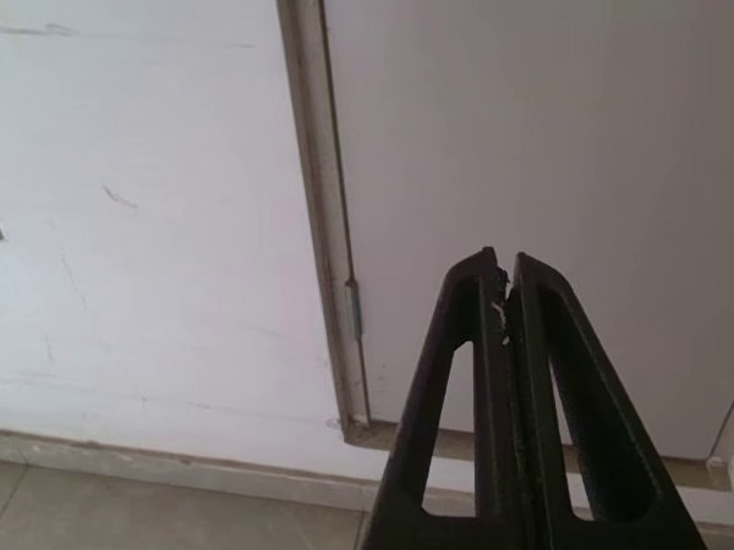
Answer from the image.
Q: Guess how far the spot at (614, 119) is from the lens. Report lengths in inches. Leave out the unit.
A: 29.1
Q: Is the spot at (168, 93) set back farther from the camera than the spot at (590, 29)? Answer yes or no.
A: yes
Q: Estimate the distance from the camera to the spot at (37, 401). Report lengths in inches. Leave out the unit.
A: 49.1
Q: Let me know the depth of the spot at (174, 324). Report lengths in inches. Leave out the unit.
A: 41.2
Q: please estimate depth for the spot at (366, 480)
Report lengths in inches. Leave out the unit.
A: 47.5
